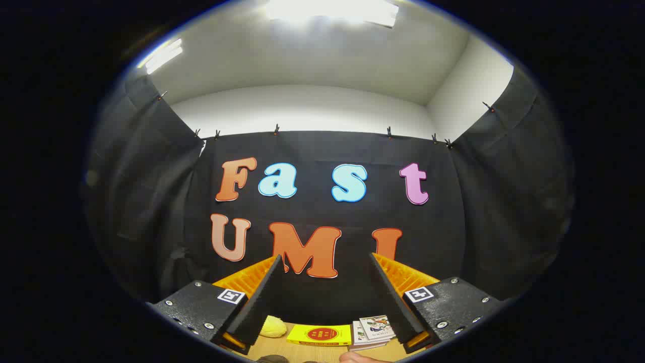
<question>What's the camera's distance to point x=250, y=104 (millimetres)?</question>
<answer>about 1676 millimetres</answer>
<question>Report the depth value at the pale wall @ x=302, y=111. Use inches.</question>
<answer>about 65.4 inches</answer>
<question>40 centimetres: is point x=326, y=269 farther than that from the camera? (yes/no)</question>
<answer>yes</answer>
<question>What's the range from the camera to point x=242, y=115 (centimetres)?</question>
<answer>about 159.8 centimetres</answer>
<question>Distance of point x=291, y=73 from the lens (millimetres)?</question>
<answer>about 1644 millimetres</answer>
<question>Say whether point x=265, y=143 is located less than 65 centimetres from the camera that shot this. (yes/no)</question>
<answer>no</answer>
